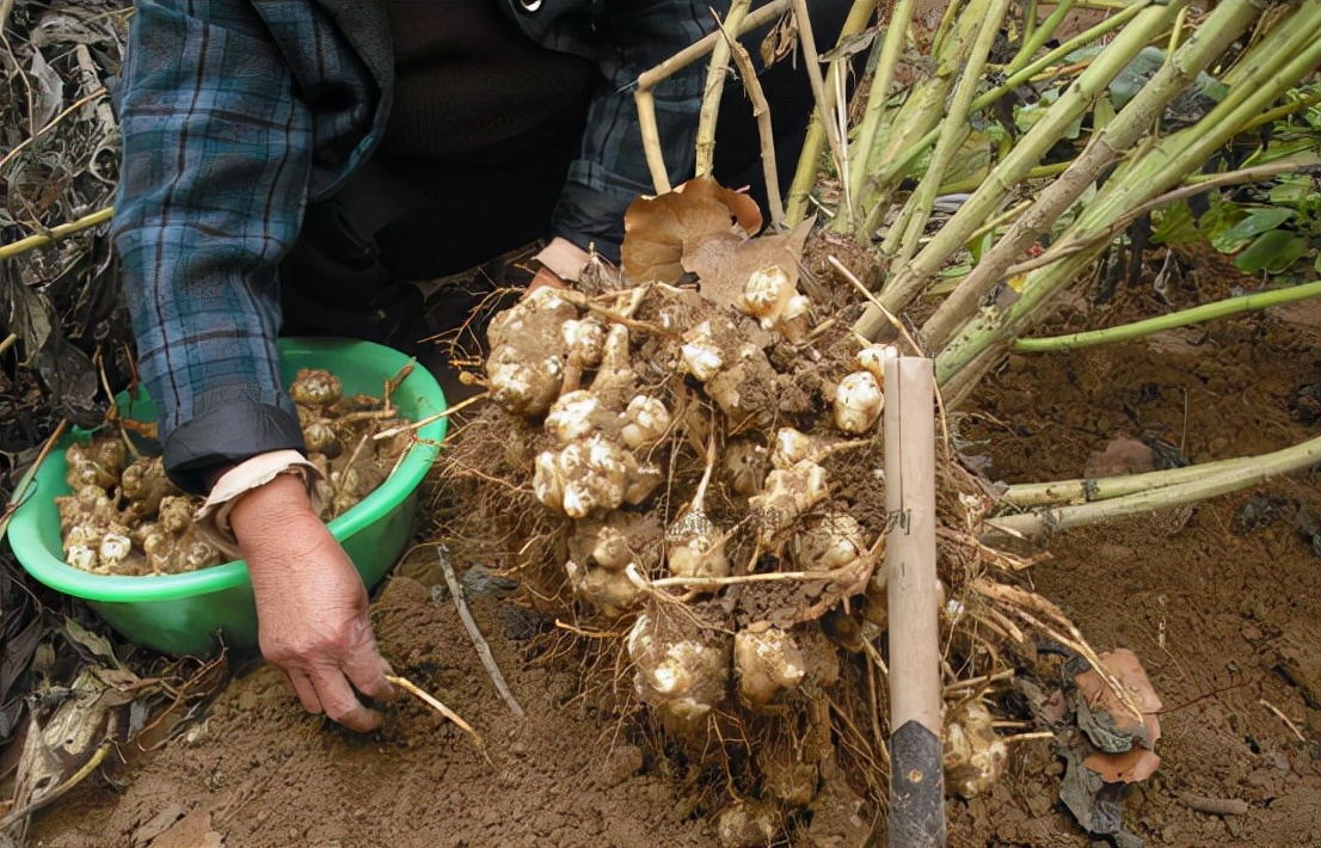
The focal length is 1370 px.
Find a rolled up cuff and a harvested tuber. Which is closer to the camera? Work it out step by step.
Rolled up cuff: pixel (227, 441), depth ~ 94.7 cm
Harvested tuber: pixel (677, 668), depth ~ 79.3 cm
Compare the depths: 79.3 < 94.7
Closer to the camera: harvested tuber
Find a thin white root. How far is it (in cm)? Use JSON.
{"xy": [430, 418], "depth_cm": 92.5}
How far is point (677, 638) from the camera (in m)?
0.80
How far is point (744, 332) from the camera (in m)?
0.85
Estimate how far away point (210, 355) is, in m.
0.97
